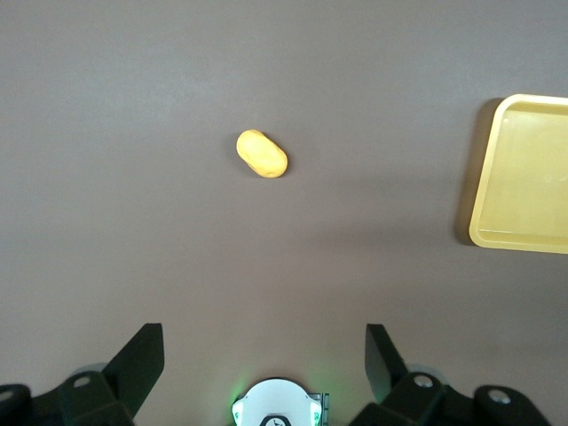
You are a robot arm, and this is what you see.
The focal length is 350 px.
Set the gripper width for the potato at (263, 155): how wide is it? 52 mm
distance camera the potato at (263, 155) 539 mm
